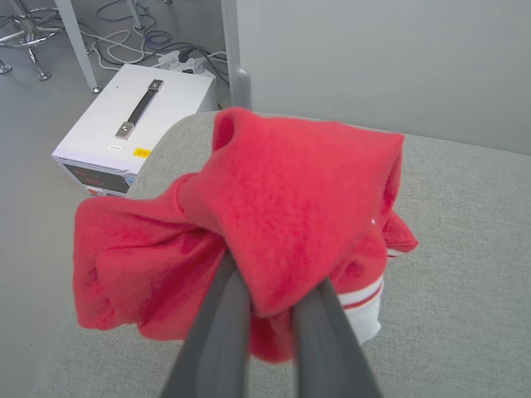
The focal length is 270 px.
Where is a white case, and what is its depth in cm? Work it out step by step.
Pixel: (139, 126)
Edge pixels: (72, 180), (186, 72)
Span in pixels = √((186 - 72)² + (180 - 72)²) = 157 px
Physical span ≈ 39.5 cm
Distance from the camera = focal length × physical span / span in pixels = 270 × 39.5 / 157 = 67.9 cm
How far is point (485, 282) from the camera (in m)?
0.245
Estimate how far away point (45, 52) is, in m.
1.063
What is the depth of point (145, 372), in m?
0.221
